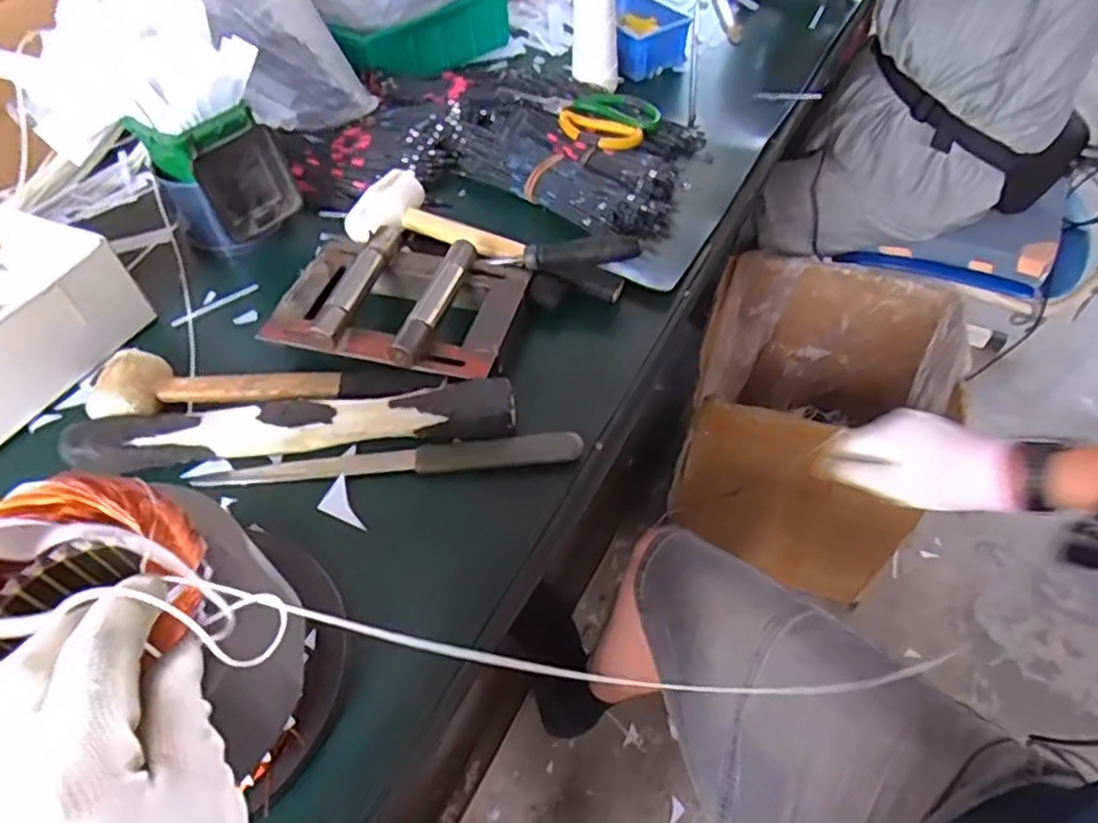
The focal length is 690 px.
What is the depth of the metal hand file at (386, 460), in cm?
50.5
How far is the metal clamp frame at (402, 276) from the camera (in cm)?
57.7
